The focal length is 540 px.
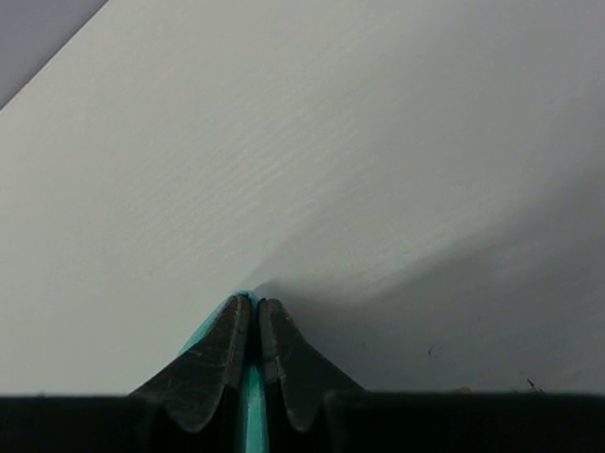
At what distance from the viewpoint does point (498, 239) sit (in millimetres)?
127

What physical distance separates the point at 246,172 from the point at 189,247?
0.098 feet

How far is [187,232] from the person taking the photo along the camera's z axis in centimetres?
16.5

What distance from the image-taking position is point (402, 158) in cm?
13.8

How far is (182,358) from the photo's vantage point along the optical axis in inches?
3.76

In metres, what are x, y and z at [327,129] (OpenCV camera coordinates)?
(0.007, -0.026, 0.147)

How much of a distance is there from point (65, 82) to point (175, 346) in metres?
0.11

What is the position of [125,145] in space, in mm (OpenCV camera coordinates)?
(-60, -27, 178)

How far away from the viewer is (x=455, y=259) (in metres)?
0.13

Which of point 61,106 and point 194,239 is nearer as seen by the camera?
point 194,239

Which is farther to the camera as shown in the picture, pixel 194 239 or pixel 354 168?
pixel 194 239

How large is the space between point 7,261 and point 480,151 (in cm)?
17.6

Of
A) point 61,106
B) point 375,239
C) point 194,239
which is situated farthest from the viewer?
point 61,106

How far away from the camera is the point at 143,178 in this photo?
174 millimetres

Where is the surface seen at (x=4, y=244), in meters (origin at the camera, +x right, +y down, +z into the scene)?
(-0.118, 0.007, 0.202)

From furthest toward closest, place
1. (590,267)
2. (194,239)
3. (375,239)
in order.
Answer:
1. (194,239)
2. (375,239)
3. (590,267)

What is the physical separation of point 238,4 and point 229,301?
91mm

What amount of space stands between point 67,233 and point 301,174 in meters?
0.10

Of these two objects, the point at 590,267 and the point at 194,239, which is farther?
the point at 194,239

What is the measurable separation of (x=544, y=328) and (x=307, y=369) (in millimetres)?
61

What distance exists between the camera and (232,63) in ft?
0.53

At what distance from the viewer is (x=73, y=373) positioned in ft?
0.60

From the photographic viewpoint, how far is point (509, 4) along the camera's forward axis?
13.0 centimetres
